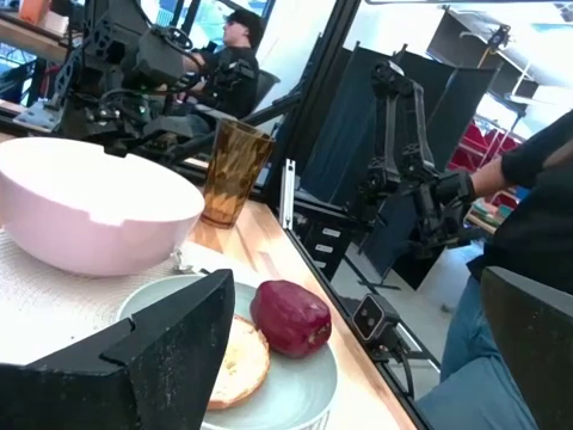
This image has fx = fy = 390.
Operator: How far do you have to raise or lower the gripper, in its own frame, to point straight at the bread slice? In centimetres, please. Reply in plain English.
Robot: In the gripper's frame, the bread slice sits relative to its pointing line, up or down, at 15.9 cm down.
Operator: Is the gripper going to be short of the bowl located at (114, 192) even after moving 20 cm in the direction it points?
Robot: yep
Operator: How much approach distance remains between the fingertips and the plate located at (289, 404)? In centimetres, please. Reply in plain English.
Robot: The plate lies ahead of the gripper tips, along the gripper axis, by 15.2 cm.
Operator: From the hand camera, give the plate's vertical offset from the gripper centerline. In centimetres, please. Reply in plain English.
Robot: In the gripper's frame, the plate sits relative to its pointing line, up or down, at 19.9 cm down.
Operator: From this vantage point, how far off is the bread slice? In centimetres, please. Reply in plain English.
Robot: The estimated depth of the bread slice from the camera is 30.5 cm.
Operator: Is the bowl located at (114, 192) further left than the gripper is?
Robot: yep
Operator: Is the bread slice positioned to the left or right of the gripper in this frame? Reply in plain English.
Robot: To reach the bread slice, the hand has to go left.
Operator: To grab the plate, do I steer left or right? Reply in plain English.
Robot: Compared with the jaws, the plate is off to the left.
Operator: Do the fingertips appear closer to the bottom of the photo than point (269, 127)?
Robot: Yep.
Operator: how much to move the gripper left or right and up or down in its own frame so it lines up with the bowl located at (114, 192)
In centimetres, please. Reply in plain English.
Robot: The sideways and vertical offset from the gripper's axis to the bowl located at (114, 192) is 25.1 cm left and 6.6 cm down.
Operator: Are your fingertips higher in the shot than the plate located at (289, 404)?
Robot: Yep.
